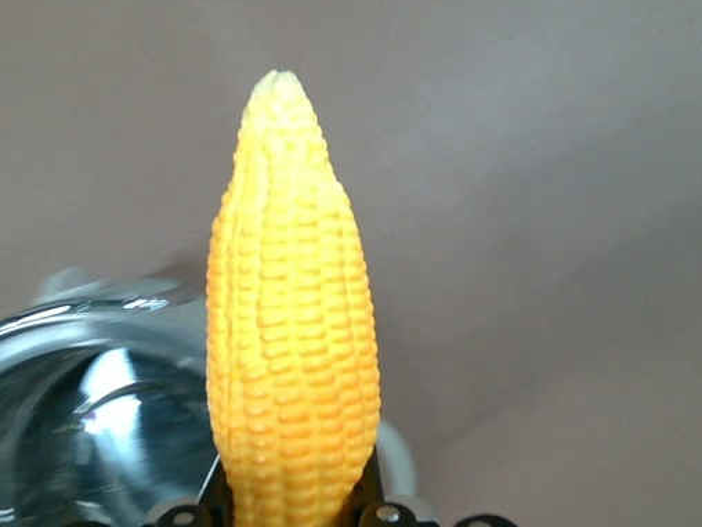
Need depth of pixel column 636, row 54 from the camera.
about 38.4 centimetres

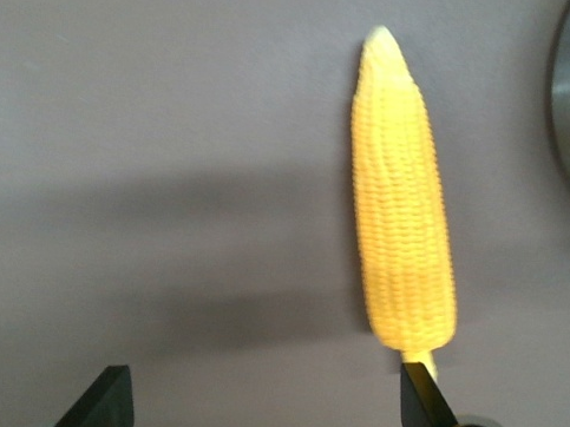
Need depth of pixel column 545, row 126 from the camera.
about 26.5 centimetres

